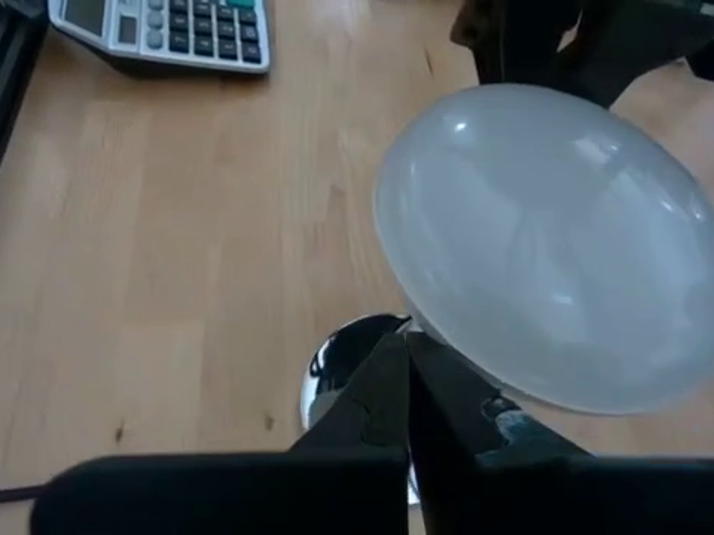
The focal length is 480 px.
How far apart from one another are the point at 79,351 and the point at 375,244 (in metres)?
0.17

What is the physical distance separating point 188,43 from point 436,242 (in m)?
0.31

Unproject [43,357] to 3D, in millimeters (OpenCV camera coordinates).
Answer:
(-156, 45, 240)

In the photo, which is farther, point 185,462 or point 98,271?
point 98,271

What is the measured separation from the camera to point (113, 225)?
28.4cm

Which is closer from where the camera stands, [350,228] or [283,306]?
[283,306]

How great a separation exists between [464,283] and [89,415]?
0.21 meters

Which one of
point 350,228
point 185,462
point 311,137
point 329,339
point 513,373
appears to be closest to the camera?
point 185,462

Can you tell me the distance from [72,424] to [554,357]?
0.22m

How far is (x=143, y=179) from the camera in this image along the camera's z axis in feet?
1.00

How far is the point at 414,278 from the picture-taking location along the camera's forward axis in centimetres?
11.1

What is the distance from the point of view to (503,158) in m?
0.12

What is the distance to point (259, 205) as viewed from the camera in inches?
12.13

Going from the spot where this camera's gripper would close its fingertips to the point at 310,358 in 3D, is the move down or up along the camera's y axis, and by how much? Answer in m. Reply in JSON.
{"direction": "down", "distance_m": 0.030}

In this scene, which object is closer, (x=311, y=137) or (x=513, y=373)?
(x=513, y=373)

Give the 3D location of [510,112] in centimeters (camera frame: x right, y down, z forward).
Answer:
(4.2, -4.2, 13.0)

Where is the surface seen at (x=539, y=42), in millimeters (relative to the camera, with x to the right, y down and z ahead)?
(56, -69, 145)

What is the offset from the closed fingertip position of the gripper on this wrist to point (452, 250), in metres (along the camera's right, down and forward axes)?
(0.010, -0.024, 0.002)

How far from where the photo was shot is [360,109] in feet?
1.21

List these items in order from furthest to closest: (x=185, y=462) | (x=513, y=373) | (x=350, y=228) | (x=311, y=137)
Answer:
(x=311, y=137) → (x=350, y=228) → (x=513, y=373) → (x=185, y=462)

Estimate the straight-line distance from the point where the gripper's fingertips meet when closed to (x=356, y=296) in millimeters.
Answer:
178

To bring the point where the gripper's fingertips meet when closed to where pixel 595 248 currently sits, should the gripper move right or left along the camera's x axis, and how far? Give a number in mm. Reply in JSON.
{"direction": "right", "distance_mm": 46}

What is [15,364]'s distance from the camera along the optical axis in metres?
0.24

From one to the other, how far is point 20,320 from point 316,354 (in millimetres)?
153

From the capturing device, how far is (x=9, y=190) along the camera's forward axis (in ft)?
0.93

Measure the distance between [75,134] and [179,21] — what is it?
0.372 ft

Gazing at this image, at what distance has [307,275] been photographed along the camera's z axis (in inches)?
11.34
